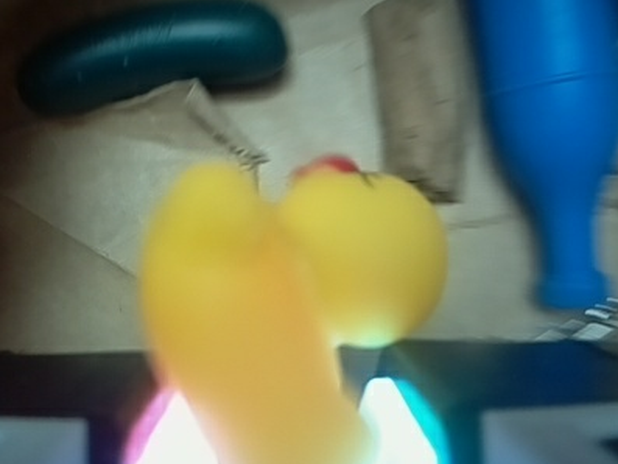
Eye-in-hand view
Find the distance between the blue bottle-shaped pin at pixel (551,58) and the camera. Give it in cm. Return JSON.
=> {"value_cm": 12.3}
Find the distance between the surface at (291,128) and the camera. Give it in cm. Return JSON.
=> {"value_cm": 14.8}
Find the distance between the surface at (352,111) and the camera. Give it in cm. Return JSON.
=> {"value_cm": 14.9}
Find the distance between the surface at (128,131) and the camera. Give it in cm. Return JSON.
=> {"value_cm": 14.6}
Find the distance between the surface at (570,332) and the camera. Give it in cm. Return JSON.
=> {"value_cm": 14.4}
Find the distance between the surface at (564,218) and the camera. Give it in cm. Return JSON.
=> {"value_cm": 13.4}
